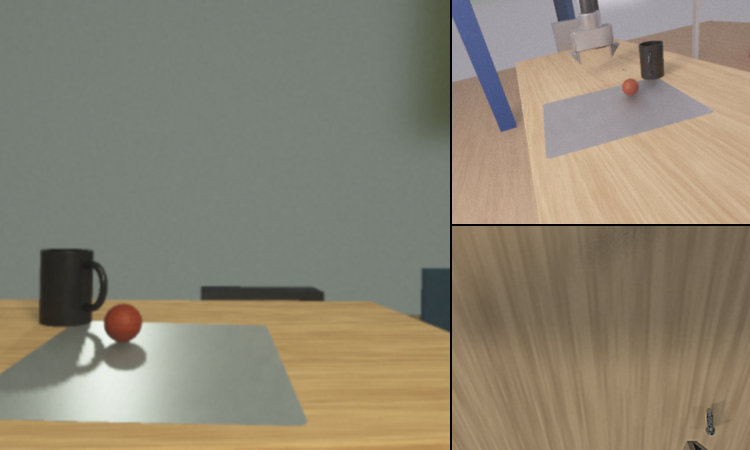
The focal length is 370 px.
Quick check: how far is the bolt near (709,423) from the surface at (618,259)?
Around 0.107 meters.
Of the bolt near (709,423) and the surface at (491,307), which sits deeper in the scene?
The bolt near (709,423).
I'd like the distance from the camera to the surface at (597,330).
Around 0.152 meters.
